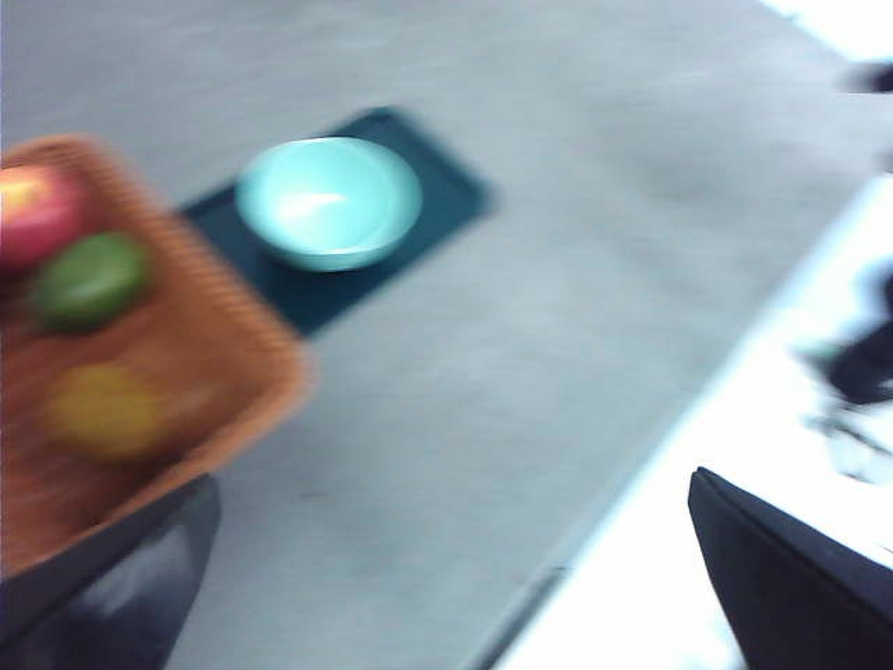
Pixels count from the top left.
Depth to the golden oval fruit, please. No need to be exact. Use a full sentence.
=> Relative to the camera, the golden oval fruit sits at a depth of 39 cm.
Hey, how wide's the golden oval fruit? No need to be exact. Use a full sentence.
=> To fit around the golden oval fruit, the fingers should spread 7 cm.
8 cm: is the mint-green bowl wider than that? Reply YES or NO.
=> YES
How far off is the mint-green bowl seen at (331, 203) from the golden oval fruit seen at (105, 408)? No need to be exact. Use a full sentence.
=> The real-world distance between the golden oval fruit and the mint-green bowl is approximately 26 cm.
